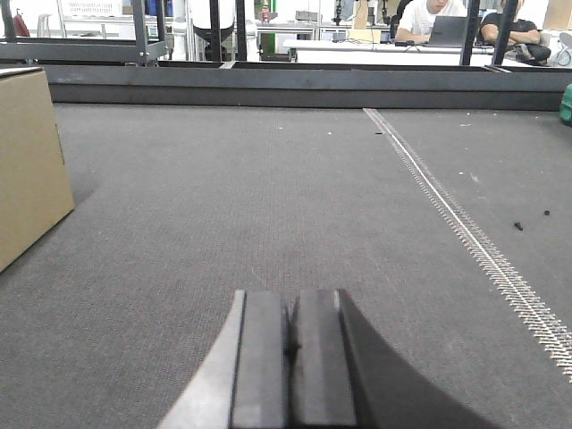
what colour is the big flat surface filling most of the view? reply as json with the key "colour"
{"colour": "dark grey"}
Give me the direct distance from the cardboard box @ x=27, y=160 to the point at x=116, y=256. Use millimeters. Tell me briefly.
A string stretched from the cardboard box @ x=27, y=160 to the point at x=116, y=256 would measure 118mm.
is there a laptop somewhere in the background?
yes, there's an open laptop at the top right.
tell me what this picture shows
a gripper's dark fingers reach over a wide dark grey surface with a cardboard box at the left edge, and people are sitting in the background.
